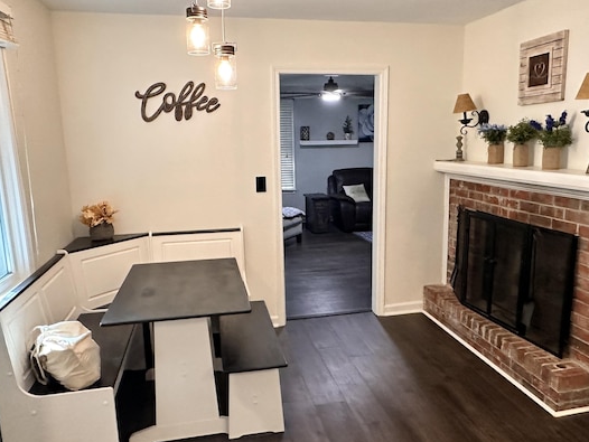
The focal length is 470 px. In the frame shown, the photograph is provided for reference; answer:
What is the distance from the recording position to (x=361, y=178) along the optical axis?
7754 millimetres

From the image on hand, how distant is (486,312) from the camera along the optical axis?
131 inches

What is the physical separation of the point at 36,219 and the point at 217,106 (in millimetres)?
1478

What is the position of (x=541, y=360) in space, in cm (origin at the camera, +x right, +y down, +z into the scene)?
(143, 81, 266)

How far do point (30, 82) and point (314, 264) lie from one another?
3577 mm

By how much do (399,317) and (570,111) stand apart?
2071mm

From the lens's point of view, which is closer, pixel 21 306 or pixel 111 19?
pixel 21 306

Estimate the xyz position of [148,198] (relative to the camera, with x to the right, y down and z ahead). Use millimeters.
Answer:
(-1101, -169, 3583)

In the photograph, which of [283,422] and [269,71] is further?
[269,71]

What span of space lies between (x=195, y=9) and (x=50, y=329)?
1.60 metres

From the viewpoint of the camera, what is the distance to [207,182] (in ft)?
11.9

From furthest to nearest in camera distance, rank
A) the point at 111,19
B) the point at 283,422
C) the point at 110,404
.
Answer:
the point at 111,19 → the point at 283,422 → the point at 110,404

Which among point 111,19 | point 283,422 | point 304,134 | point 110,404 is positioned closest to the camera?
point 110,404

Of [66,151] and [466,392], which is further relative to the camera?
[66,151]

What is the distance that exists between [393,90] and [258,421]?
105 inches

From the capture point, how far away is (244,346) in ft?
8.41

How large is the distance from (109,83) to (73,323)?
6.10 ft

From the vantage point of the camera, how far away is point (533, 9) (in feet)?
9.81

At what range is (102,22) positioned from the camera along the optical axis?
3.33 m

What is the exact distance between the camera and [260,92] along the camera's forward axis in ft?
11.7

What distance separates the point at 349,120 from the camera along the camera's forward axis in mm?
8020

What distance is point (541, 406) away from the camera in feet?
8.53

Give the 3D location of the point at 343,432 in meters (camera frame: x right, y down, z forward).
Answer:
(0.26, 1.11, 2.44)
